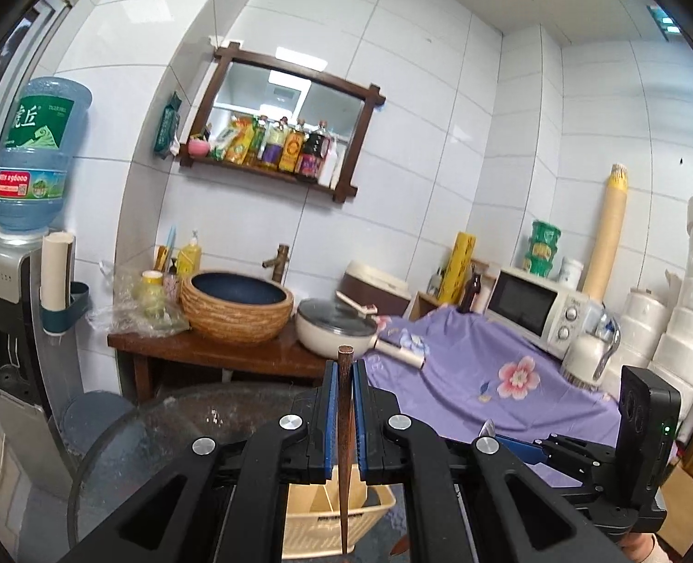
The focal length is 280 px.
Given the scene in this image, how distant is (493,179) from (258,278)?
4.250 ft

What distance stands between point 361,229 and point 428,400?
78.7 centimetres

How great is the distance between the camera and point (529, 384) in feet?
2.507

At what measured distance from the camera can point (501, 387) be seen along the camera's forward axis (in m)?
0.840

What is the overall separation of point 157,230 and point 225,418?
0.860m

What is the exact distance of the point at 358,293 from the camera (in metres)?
1.108

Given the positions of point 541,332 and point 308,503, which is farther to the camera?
point 541,332

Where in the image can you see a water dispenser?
(11,317)

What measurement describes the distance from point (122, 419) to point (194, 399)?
0.600 feet

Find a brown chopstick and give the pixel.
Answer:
(345,450)

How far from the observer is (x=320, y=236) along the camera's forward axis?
4.022 ft

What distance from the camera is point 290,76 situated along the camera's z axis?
3.194 ft

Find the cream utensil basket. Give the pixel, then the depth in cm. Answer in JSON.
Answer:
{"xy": [329, 529], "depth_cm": 23.2}

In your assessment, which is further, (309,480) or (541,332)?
(541,332)

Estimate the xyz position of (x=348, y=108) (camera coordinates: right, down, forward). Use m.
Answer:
(0.010, -0.783, 1.106)

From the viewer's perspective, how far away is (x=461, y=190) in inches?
55.54

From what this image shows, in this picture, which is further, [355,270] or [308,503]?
[355,270]

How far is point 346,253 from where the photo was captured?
1.289 m

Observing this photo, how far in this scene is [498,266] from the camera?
1205mm

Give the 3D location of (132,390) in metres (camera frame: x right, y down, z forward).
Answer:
(-0.772, 0.379, 0.743)
